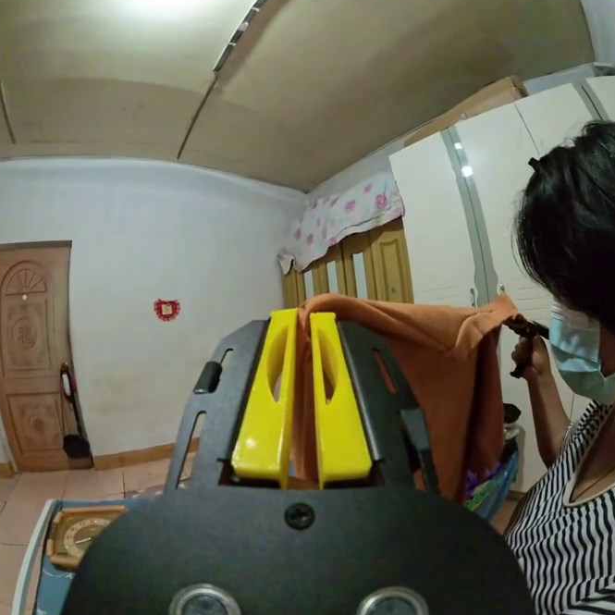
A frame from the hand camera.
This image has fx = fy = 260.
Of the spot at pixel 238,281 and the spot at pixel 176,307, the shallower in depth is the spot at pixel 176,307.
Of the spot at pixel 509,342 and the spot at pixel 179,326, the shallower in depth is the spot at pixel 509,342.
The distance between the camera and the spot at pixel 238,273 comes out to 4.37 m.
The spot at pixel 113,233 sits 3.28 m from the camera.
The distance separating the spot at pixel 107,206 and the spot at pixel 238,281 is roughly 2.54 m.
From where the picture was taken, the spot at pixel 107,206 is about 3.23 m away.
